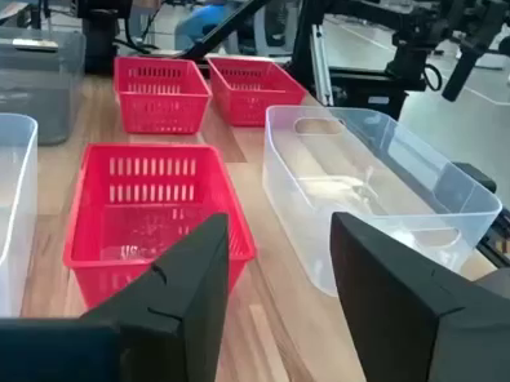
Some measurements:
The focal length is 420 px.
Input: Please say whether the red basket near (154, 187) lies to the right of the robot's hand.
Output: nope
Input: How far is it, along the gripper's heading, from the fingertips to the red basket near (154, 187)? Answer in millimetres.
Output: 255 mm
